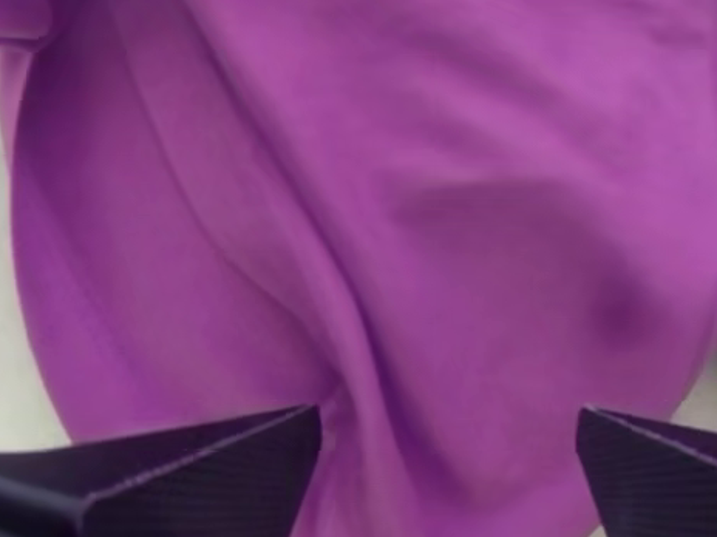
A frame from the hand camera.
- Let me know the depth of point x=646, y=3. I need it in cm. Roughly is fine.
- 15 cm
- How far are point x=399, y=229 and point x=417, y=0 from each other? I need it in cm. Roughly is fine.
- 7 cm
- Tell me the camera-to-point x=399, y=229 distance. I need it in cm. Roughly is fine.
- 12 cm
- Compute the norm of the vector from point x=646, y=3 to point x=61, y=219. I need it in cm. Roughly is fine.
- 20 cm
